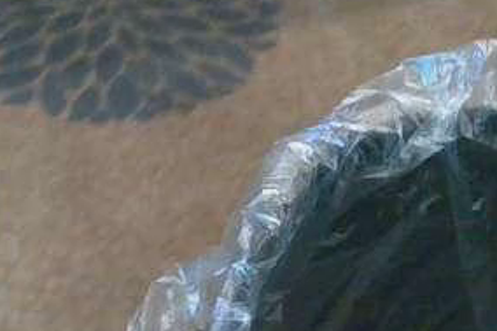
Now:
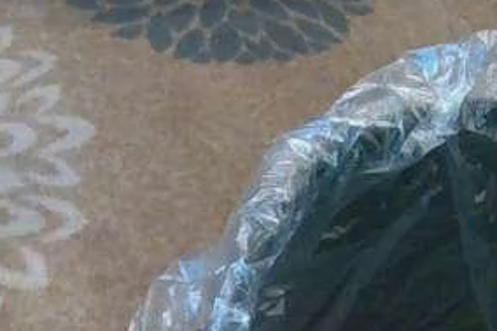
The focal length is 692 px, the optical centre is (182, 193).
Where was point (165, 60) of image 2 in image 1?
[60, 125]
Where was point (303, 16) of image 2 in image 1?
[204, 59]
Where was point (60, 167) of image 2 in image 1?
out of view
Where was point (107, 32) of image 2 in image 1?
out of view
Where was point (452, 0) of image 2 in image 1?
[357, 24]
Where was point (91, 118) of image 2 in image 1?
out of view
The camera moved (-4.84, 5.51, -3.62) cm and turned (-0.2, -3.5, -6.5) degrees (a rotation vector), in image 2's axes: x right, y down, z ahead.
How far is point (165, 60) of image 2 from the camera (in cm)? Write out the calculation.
Match in image 1: (60, 125)
Lens distortion: small
Without the rotation = (60, 125) rotated by (0.2, 3.5, 6.5) degrees = (112, 112)
Parallax in x = 112 - 165 = -53 px
Pixels from centre = 112 - 182 = -70 px
Depth = (focal length · move right - pixels from centre · move ahead) / parallax = (692 · (-4.84) - (-70) · (-3.62)) / (-53) = (-3349.28 - 253.4) / (-53) = -3602.68 / (-53) = 68.0 cm
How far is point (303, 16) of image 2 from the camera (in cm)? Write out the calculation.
Match in image 1: (204, 59)
Lens distortion: small
Without the rotation = (204, 59) rotated by (0.2, 3.5, 6.5) degrees = (262, 62)
Parallax in y = 62 - 16 = 46 px
Pixels from centre = 62 - 193 = -131 px
Depth = (focal length · move down - pixels from centre · move ahead) / parallax = (692 · 5.51 - (-131) · (-3.62)) / 46 = (3812.92 - 474.22) / 46 = 3338.7 / 46 = 72.6 cm
